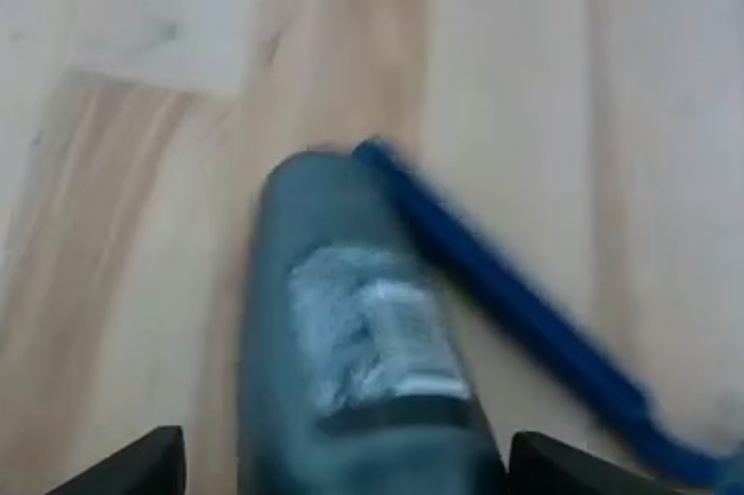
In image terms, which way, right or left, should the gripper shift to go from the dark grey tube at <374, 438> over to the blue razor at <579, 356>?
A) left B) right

B)

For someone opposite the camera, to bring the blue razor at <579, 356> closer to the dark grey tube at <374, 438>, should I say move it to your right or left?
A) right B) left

A)

